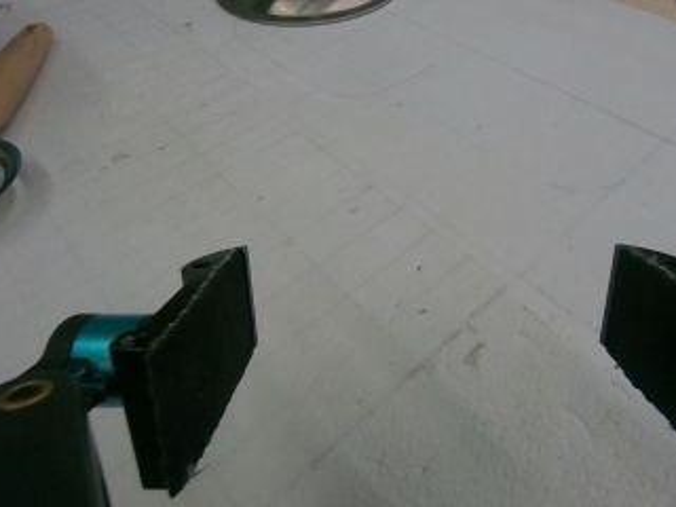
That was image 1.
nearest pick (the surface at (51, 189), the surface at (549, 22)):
surface at (51, 189)
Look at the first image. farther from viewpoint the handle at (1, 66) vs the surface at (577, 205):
handle at (1, 66)
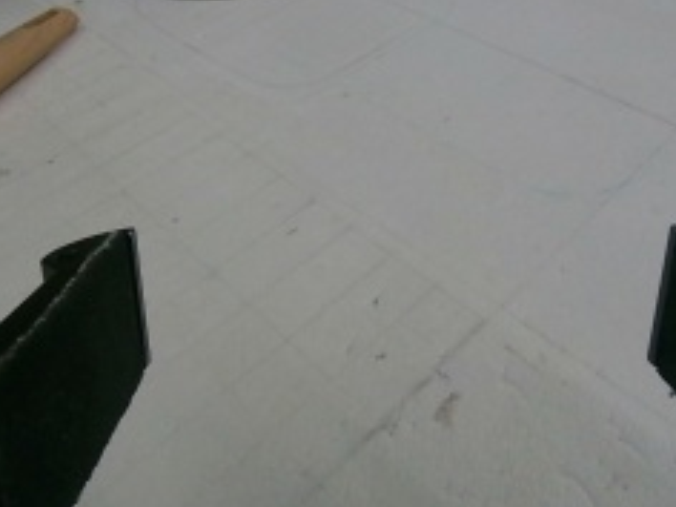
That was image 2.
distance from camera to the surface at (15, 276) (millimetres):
214
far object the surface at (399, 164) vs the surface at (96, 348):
surface at (399, 164)
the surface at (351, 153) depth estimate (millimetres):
250
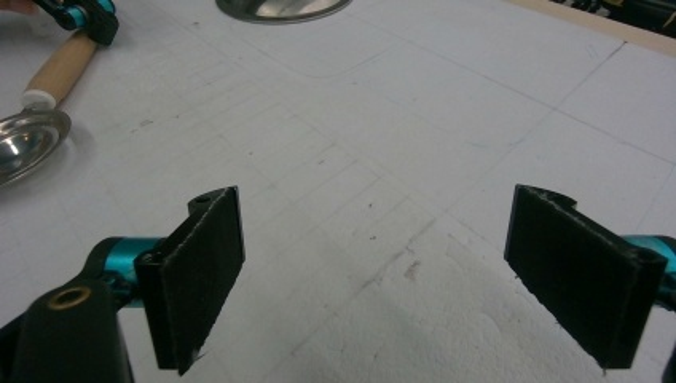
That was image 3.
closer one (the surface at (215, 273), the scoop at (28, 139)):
surface at (215, 273)
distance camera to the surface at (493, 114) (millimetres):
231
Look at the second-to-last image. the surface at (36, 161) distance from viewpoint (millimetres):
255
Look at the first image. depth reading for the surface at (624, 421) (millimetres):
136
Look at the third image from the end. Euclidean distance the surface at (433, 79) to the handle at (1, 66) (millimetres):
249
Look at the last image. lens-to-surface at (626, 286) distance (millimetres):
65
